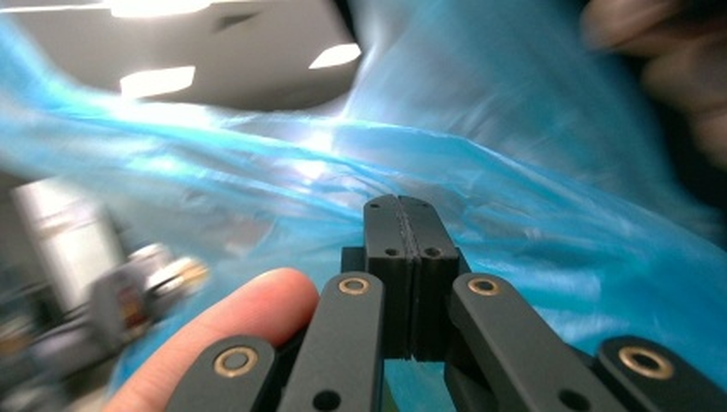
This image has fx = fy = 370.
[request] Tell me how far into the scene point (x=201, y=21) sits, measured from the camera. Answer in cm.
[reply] Roughly 306.7cm from the viewpoint.
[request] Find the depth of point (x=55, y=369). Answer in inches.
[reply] 97.6in, roughly.
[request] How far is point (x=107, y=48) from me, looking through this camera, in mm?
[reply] Point (x=107, y=48) sits about 3055mm away.
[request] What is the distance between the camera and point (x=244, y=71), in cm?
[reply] Point (x=244, y=71) sits about 395.5cm away.
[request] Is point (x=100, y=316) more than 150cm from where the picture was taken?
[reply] yep
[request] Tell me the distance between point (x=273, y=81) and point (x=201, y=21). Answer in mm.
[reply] Looks like 1296mm.
